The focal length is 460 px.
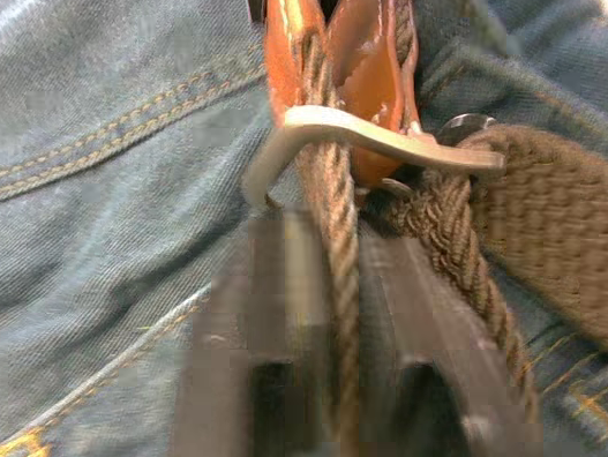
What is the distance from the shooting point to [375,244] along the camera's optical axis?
71mm

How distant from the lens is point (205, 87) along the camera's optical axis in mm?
132

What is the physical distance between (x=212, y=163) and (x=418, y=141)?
69 millimetres

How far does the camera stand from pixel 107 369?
0.393ft

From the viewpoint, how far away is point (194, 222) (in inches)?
4.86

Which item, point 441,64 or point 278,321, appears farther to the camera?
point 441,64

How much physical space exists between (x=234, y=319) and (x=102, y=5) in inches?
4.84

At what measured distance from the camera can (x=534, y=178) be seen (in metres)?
0.09

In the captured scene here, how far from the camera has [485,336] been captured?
0.203 feet

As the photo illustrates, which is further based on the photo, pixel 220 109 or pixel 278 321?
pixel 220 109

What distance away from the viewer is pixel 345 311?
0.07 metres

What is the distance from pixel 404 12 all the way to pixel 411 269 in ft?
0.17

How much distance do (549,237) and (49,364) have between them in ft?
0.42

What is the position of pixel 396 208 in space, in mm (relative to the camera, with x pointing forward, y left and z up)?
(86, -17, 4)

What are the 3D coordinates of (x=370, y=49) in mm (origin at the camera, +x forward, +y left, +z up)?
(83, -12, 33)

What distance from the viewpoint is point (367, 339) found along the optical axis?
64 millimetres

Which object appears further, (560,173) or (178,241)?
(178,241)
